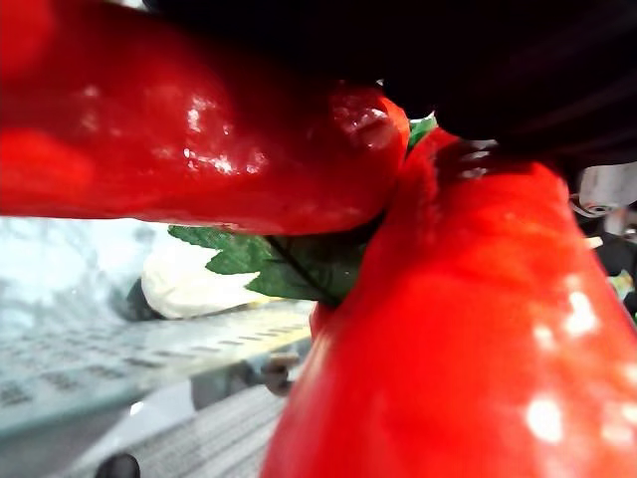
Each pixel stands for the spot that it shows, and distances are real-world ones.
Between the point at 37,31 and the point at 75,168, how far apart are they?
0.061 ft

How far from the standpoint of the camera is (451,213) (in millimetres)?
67

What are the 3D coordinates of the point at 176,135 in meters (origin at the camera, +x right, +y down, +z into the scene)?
(-0.026, -0.019, 0.052)

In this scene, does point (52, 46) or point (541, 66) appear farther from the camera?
point (541, 66)

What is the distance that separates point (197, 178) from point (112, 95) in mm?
17

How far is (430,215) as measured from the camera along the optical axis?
2.70 inches

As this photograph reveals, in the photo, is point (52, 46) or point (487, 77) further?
point (487, 77)

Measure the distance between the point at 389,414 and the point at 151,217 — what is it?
55mm

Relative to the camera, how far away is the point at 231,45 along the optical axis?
0.06 meters

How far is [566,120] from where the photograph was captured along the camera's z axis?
0.06m

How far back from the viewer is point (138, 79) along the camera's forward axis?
0.05m

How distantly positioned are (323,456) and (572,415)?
3.4 centimetres

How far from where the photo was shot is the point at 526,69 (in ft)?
0.23

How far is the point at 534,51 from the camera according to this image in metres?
0.06

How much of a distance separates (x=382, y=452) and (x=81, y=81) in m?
0.07

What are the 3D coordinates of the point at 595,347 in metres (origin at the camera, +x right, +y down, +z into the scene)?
(0.041, 0.015, 0.046)

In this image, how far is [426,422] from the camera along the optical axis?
39 mm

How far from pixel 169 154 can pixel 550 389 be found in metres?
0.07

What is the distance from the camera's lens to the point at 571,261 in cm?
5.8

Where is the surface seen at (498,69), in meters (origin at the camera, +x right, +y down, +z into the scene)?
(0.040, -0.042, 0.071)

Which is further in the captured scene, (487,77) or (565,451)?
(487,77)
